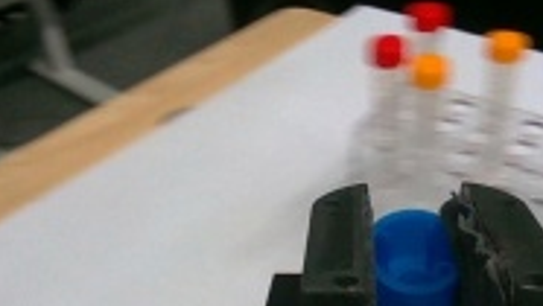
The point at <398, 263> or the point at <150, 179>: which one is farther away from the camera?
a. the point at <398, 263>
b. the point at <150, 179>

b

depth from camera for the point at <313, 301>
a. 0.302m
b. 0.147m
c. 0.072m
d. 0.035m

c

What's the z-distance of the blue cap @ <413, 278> from the camera?
a. 0.157m
b. 0.087m
c. 0.048m

b

How much extra distance from the camera does the point at <1, 115> have compared with the point at <1, 243>?
a. 0.644m
b. 1.377m
c. 0.301m

b

Give me the range from the camera to the point at <284, 97>.
a. 1.085m
b. 2.140m
c. 0.550m

c

From where this photo was taken, how far away is the point at <264, 199>?
a. 3.896m
b. 0.911m
c. 1.884m
d. 0.440m

d

What is the Euclidean distance between the blue cap @ <413, 278> and the point at <313, 301>?

0.022m

